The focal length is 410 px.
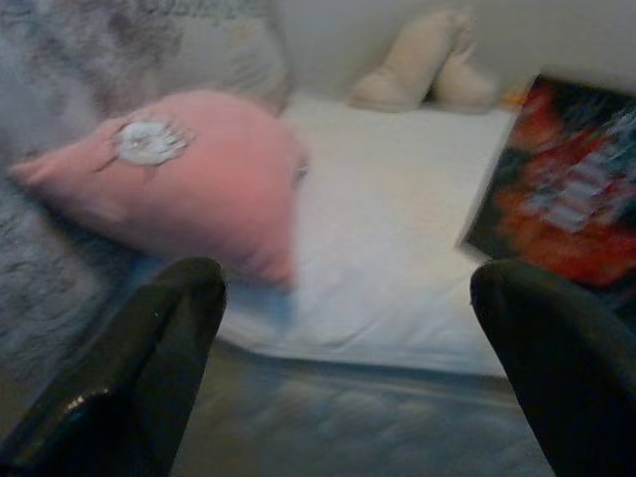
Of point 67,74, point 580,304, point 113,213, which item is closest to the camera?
point 580,304

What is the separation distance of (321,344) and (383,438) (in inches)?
5.79

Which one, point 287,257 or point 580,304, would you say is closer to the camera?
point 580,304

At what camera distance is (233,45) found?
87.4cm

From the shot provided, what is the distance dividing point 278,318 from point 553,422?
395mm

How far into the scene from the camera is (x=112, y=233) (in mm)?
413

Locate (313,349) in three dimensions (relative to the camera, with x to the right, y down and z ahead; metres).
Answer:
(-0.009, 0.121, 0.444)

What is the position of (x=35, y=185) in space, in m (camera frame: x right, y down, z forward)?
(-0.269, -0.051, 0.379)

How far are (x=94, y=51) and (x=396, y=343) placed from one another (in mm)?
524

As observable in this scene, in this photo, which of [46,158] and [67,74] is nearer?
[46,158]

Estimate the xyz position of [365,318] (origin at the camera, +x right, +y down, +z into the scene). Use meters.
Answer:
(0.048, 0.089, 0.454)

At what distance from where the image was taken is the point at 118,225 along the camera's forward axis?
1.325 feet

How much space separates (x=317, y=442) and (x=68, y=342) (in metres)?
0.301

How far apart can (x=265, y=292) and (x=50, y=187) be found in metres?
0.237

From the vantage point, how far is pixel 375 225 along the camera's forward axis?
0.579 metres

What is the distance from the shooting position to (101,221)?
401 mm

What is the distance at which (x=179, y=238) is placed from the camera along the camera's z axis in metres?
0.415

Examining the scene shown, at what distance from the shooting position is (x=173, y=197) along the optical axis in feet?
1.344

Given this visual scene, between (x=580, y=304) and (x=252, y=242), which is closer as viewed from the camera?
(x=580, y=304)

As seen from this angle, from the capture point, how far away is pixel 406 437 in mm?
477

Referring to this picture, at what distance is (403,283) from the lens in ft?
1.569

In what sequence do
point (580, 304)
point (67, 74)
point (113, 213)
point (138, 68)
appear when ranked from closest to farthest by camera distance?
point (580, 304)
point (113, 213)
point (67, 74)
point (138, 68)

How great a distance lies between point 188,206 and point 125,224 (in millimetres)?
64
